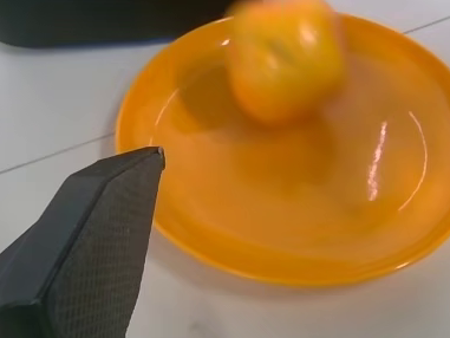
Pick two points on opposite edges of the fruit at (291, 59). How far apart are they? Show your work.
True size: about 6.2 cm
Edge pixels: (227, 64), (343, 56)
Size in the image = sqrt((343 - 227)^2 + (64 - 56)^2) = 116 px
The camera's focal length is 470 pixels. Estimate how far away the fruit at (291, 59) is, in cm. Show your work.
Distance from the camera = focal length * true size / size in the image = 470 * 6.2 / 116 = 25.1 cm
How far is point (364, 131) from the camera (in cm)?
26.9
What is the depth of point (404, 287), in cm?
20.7
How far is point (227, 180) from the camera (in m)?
0.243
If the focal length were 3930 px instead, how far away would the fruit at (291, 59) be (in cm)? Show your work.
Distance from the camera = focal length * true size / size in the image = 3930 * 6.2 / 116 = 210.1 cm
